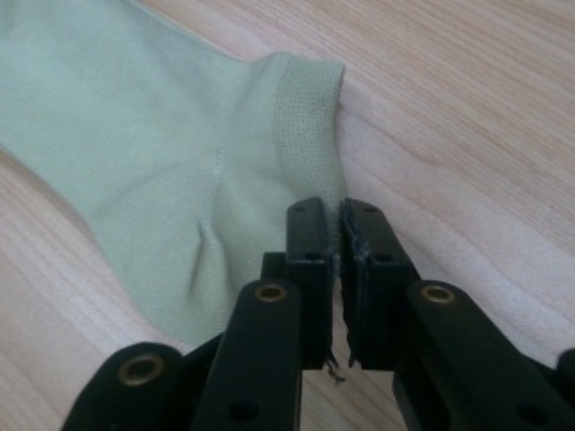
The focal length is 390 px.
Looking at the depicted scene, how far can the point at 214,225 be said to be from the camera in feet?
0.349

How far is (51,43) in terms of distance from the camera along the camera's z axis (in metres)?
0.142

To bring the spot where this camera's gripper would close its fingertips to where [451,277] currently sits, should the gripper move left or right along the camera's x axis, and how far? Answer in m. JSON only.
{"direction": "right", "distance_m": 0.043}

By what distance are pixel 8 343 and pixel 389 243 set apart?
12.4 cm

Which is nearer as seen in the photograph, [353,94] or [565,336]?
[565,336]

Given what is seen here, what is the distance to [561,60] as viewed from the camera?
14.5cm

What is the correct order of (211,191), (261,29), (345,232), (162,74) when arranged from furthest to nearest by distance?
(261,29) → (162,74) → (211,191) → (345,232)

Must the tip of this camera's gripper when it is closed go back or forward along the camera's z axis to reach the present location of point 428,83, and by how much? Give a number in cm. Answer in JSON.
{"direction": "forward", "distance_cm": 3.2}

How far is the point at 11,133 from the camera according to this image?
14.3 cm

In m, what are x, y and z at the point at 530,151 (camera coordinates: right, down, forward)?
(0.086, -0.022, 0.136)

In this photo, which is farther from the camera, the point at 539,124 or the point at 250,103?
the point at 539,124

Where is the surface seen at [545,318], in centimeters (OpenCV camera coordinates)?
(8.1, 3.2, 12.1)

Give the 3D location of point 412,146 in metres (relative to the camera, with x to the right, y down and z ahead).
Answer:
(0.044, -0.025, 0.138)

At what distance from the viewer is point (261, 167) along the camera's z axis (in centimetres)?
10.8

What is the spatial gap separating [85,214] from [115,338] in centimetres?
4.0

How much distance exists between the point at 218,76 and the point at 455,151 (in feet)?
0.283

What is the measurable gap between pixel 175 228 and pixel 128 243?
0.015 metres

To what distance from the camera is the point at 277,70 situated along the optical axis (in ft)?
0.352

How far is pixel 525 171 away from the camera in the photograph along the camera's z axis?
134 mm

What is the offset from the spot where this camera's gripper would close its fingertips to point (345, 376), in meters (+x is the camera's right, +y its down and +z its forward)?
(0.008, 0.042, 0.006)

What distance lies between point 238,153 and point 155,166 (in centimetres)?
2.6

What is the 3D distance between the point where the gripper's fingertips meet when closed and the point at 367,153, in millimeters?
42

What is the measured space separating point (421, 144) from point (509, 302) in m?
0.060

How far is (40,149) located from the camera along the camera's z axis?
0.135m

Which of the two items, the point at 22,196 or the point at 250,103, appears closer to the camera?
the point at 250,103

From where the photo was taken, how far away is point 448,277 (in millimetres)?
125

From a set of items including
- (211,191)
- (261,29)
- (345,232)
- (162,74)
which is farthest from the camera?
(261,29)
